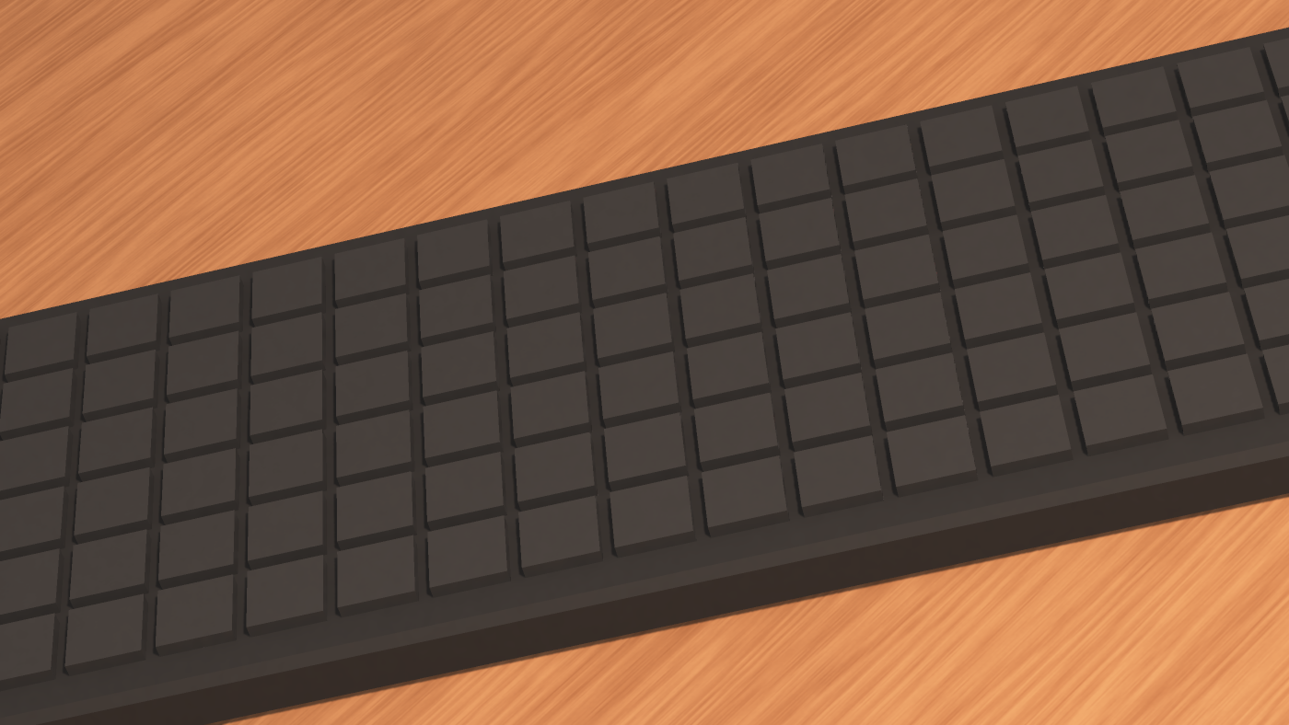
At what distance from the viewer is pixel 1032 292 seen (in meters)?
0.750

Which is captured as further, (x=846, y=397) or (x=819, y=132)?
(x=819, y=132)

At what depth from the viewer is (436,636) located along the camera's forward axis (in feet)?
2.374

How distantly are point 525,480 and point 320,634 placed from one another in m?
0.052

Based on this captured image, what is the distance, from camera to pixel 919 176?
790 millimetres

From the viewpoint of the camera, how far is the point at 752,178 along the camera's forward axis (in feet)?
2.634

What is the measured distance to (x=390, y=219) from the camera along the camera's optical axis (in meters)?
0.845

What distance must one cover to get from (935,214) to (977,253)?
0.066ft

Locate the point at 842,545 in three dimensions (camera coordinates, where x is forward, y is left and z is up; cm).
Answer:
(71.5, -3.9, -3.6)

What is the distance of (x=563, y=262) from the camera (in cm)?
79.2

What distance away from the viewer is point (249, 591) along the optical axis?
29.09 inches

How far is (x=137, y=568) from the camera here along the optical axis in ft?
2.466

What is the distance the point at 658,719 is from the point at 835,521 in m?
0.053

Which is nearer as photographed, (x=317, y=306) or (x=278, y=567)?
(x=278, y=567)

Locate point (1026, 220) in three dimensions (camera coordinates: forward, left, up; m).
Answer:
(0.772, -0.081, 0.030)

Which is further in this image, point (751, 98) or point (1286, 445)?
point (751, 98)

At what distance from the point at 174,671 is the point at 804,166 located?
0.179m

